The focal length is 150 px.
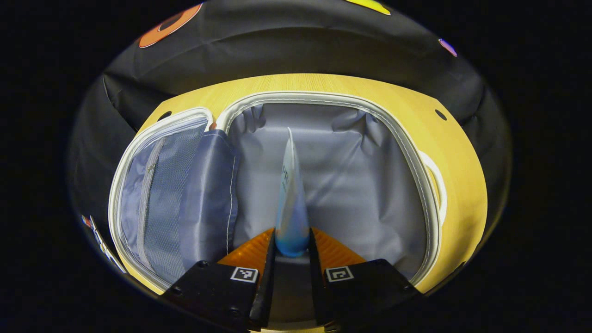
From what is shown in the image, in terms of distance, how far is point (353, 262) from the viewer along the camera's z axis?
0.240 feet

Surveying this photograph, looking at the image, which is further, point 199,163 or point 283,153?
point 283,153

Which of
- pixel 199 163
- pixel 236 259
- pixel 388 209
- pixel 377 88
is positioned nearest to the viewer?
pixel 236 259

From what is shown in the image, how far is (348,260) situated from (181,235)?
0.123 meters

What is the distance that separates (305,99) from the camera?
0.509ft

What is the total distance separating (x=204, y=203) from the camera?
0.089m

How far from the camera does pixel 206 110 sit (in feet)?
0.473

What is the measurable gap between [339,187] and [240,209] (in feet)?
0.366

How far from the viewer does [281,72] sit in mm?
305

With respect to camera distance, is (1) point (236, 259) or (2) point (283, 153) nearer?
(1) point (236, 259)

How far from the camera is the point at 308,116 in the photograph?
0.581 feet

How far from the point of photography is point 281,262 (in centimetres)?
11.3

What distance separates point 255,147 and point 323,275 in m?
0.165

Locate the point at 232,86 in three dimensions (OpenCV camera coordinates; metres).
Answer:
(-0.159, -0.235, 0.294)

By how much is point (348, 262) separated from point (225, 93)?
0.395 m

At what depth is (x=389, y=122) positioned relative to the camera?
13.7 cm

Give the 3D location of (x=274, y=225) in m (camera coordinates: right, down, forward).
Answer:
(-0.022, 0.067, 0.138)

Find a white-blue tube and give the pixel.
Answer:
[290, 204]
